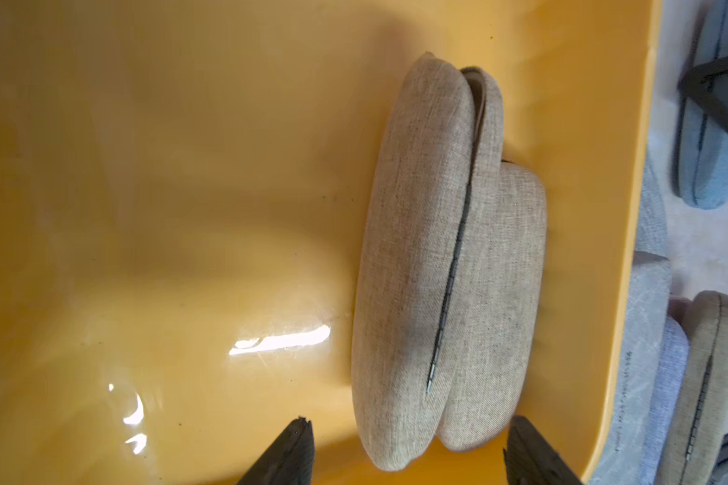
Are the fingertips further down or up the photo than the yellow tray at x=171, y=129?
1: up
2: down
2
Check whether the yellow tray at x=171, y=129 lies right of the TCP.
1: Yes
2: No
2
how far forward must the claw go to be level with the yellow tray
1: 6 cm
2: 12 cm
1
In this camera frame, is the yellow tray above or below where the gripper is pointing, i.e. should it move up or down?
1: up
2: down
1
